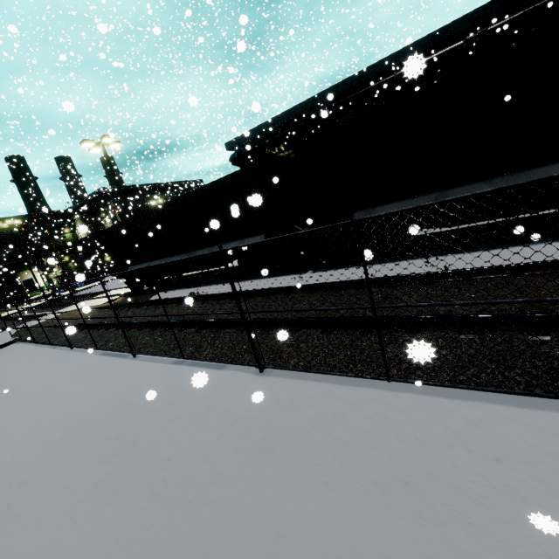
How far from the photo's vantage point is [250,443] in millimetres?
3643

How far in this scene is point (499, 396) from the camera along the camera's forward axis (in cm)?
294

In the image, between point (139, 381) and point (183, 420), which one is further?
point (139, 381)

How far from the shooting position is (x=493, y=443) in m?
2.62

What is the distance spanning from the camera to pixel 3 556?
3.14 meters

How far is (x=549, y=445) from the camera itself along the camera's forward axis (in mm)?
2457

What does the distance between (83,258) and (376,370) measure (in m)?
54.8

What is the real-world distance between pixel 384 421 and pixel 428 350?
1.98 meters

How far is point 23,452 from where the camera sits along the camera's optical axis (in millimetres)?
4746

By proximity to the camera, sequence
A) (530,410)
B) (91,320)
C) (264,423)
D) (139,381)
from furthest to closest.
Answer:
1. (91,320)
2. (139,381)
3. (264,423)
4. (530,410)

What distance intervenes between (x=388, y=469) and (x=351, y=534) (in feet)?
2.25

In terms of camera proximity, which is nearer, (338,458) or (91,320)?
(338,458)

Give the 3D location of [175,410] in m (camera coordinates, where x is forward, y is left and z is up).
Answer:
(4.37, 1.62, -2.05)

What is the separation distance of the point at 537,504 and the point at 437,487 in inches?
27.7

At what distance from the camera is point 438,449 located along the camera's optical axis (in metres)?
2.79

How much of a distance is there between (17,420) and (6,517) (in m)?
2.71

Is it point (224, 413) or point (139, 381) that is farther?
point (139, 381)

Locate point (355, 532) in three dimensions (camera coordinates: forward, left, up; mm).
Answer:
(2443, -660, -2210)

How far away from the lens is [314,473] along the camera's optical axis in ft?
10.0

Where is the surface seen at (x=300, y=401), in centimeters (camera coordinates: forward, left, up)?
(390, -30, -170)

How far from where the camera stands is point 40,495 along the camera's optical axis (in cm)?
376

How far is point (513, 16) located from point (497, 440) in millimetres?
24357

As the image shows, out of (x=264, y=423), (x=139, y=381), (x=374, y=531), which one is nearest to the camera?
(x=374, y=531)
